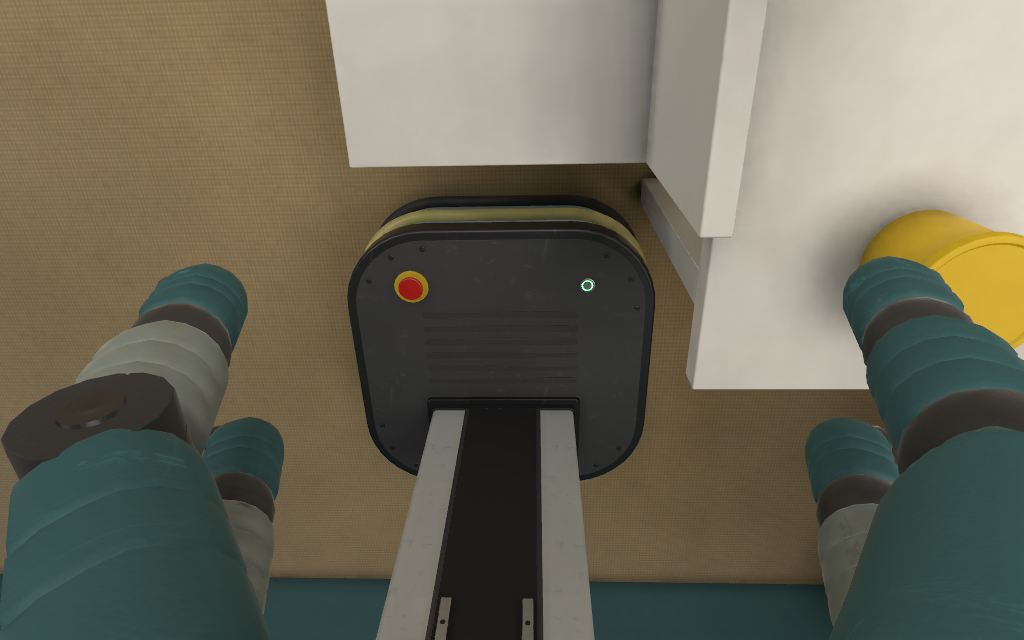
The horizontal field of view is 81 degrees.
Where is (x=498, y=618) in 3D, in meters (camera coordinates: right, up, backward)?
(-0.013, -0.294, -0.593)

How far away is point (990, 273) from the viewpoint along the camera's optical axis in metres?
0.422

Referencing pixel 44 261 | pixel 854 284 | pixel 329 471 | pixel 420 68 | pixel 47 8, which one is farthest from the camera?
pixel 329 471

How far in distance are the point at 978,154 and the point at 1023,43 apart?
78 millimetres

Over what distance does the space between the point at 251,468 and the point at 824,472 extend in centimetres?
11.5

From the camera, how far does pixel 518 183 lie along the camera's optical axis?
3.321ft

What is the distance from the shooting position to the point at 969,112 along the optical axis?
452 mm

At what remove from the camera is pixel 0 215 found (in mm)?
1071

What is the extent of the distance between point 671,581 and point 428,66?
1290 millimetres

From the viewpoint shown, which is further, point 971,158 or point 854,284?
point 971,158

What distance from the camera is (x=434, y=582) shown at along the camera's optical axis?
63.3 cm

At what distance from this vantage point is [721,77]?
401mm

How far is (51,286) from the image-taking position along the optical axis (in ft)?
3.717

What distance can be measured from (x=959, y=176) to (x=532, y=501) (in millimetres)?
535

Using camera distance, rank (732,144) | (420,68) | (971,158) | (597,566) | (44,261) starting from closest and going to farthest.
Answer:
(732,144), (971,158), (420,68), (44,261), (597,566)

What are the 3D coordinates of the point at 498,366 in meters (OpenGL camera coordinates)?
(-0.020, -0.069, -0.889)

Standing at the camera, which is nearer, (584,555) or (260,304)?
(584,555)

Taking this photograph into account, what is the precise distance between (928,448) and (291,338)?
3.923 feet

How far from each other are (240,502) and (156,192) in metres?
1.118

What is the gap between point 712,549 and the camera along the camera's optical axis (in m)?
1.386

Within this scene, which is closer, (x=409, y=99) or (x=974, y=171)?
(x=974, y=171)

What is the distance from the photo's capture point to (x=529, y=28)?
614mm

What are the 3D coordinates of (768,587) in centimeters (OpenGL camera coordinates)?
(60.5, -63.1, -142.1)
